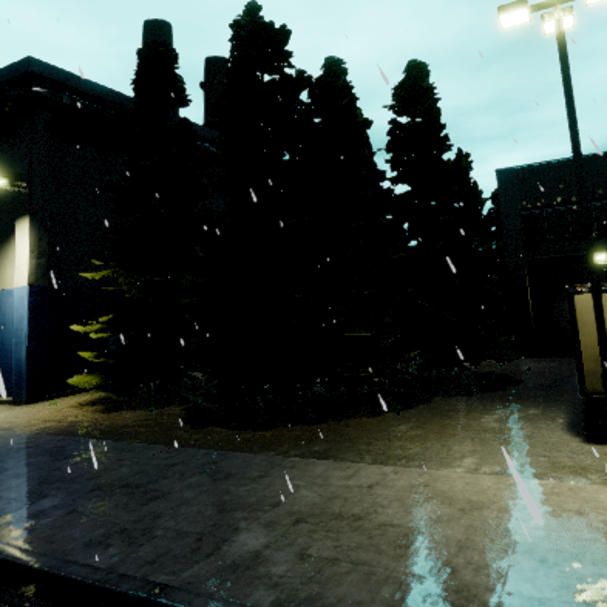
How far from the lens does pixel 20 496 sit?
11.3 metres

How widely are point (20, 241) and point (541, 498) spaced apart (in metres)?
23.6

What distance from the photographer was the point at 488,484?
31.0ft

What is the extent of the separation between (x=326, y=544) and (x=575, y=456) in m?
6.30

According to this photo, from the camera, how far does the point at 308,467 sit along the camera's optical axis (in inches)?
447

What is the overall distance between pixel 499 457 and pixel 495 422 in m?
3.03

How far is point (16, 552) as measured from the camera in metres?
8.66

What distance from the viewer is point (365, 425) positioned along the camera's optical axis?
49.3ft

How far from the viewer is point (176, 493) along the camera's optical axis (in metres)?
10.6

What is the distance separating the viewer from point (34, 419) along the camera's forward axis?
2018 centimetres

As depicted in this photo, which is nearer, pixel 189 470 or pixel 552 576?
pixel 552 576

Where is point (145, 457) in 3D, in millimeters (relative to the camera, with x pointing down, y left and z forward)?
(3628, 3790, 13208)

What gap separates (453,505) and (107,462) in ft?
27.8

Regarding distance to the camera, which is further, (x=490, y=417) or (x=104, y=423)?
(x=104, y=423)

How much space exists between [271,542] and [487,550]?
10.3 feet

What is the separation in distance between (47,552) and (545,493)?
8.11 m

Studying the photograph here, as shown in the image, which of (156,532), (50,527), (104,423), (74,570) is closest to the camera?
(74,570)

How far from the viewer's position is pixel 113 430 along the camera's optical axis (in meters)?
17.3

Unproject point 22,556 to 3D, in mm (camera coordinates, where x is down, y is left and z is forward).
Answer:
(3689, 4178, 8478)

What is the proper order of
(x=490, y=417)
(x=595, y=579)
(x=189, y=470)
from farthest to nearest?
(x=490, y=417), (x=189, y=470), (x=595, y=579)

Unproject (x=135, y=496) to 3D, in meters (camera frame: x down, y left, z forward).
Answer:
(3.63, 3.22, 10.63)

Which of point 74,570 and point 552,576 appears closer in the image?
point 552,576

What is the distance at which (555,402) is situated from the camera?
15.8 meters
